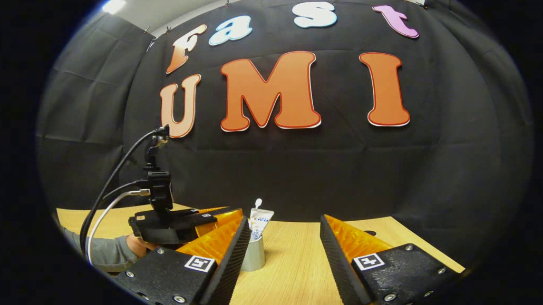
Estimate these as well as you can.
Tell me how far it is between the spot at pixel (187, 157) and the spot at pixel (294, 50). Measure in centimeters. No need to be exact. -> They're about 66cm apart.
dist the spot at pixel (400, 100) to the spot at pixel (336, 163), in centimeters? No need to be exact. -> 34cm
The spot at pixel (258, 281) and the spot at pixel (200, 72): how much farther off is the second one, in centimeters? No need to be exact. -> Approximately 42cm.
